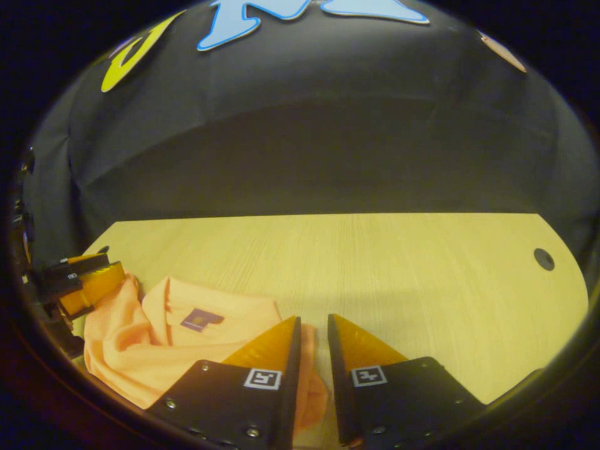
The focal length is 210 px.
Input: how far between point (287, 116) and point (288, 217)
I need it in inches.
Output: 6.4
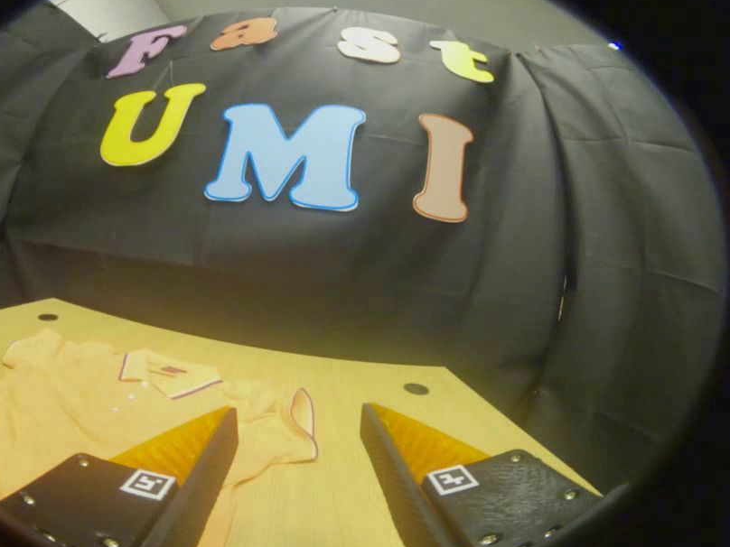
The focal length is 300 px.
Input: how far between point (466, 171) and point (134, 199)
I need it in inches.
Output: 32.4
